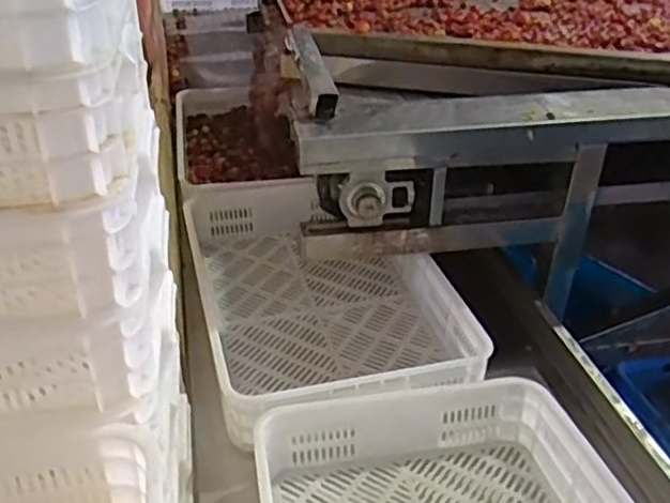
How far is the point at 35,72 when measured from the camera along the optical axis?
0.453 metres

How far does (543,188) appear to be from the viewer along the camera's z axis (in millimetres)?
1141

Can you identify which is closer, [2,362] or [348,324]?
[2,362]

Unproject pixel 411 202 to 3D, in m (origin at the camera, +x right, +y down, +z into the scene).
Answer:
(0.122, -0.078, 1.096)

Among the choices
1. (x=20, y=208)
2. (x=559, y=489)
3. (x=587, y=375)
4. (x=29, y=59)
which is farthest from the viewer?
(x=587, y=375)

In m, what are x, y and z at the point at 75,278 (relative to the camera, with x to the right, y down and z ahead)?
(-0.201, 0.021, 0.532)

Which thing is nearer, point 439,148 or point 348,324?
point 439,148

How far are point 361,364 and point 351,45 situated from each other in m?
0.582

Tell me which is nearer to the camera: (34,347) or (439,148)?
(34,347)

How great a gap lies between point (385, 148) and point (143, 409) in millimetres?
564

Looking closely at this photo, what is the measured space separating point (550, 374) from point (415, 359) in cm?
21.6

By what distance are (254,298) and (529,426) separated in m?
0.535

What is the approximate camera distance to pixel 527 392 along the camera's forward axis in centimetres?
93.7

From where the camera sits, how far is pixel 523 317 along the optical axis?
118.0cm

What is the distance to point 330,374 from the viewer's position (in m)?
1.092

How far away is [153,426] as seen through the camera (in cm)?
64.9

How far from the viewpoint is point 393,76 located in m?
1.428

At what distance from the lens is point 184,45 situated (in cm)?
262.9

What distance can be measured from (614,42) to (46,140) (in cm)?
135.9

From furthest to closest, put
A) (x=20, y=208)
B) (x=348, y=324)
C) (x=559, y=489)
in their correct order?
(x=348, y=324) → (x=559, y=489) → (x=20, y=208)

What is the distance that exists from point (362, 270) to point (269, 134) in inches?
15.78

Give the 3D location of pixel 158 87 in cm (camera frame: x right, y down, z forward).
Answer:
(-37.2, -34.7, 145.1)

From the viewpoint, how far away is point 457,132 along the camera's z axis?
40.73 inches
